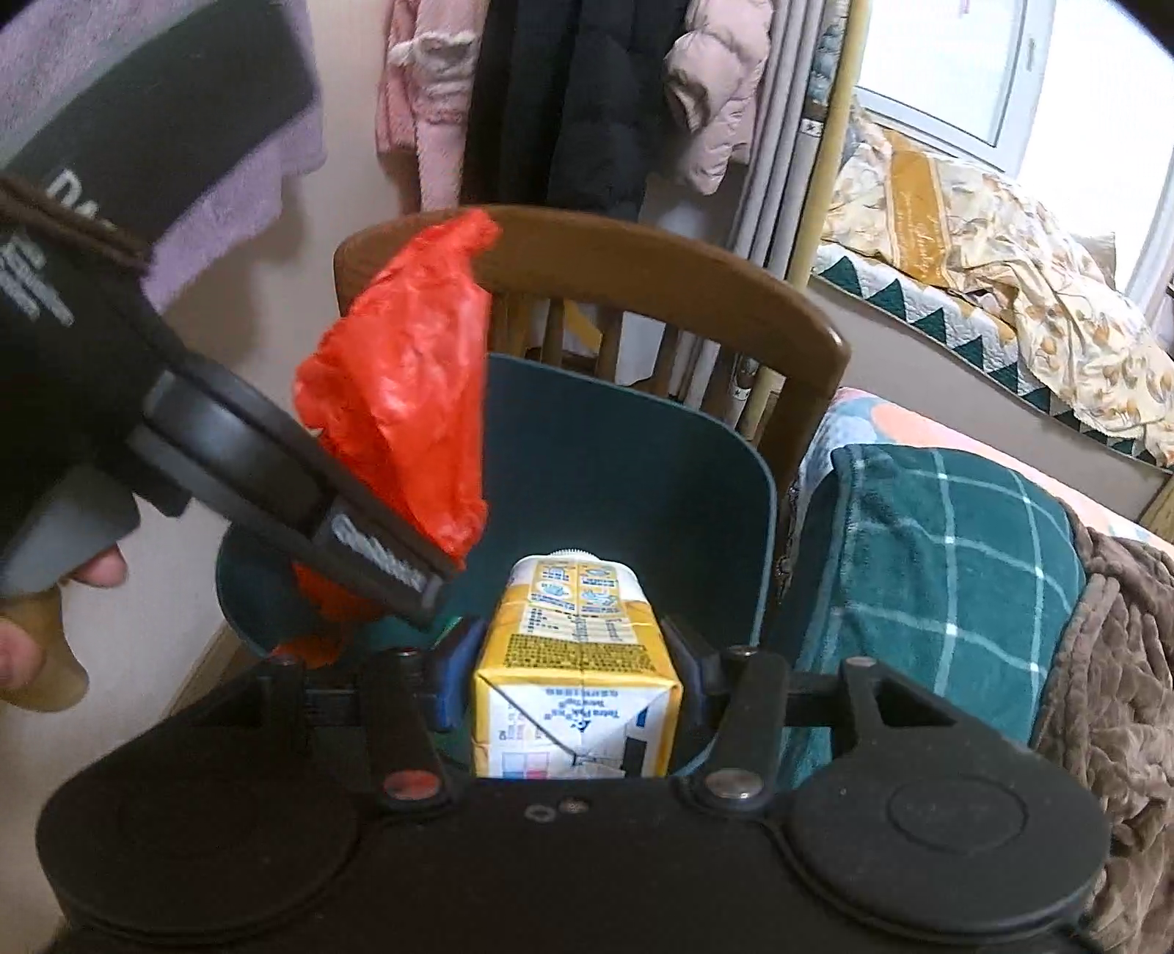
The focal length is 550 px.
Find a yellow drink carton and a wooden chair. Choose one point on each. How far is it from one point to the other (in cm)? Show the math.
Yellow drink carton: at (577, 674), depth ≈ 9.4 cm
Wooden chair: at (660, 279), depth ≈ 42.8 cm
Gap in the image plane ≈ 22.7 cm
Depth gap = 42.8 - 9.4 = 33.4 cm
Straight-line distance = √(gap in the image plane² + depth gap²) = √(22.7² + 33.4²) = 40.4 cm
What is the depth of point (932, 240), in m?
1.139
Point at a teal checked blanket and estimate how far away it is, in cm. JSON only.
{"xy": [932, 573], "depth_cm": 40.2}
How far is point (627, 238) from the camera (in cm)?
41.7
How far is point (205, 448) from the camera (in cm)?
6.6
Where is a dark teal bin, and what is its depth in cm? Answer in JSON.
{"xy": [630, 456], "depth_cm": 34.3}
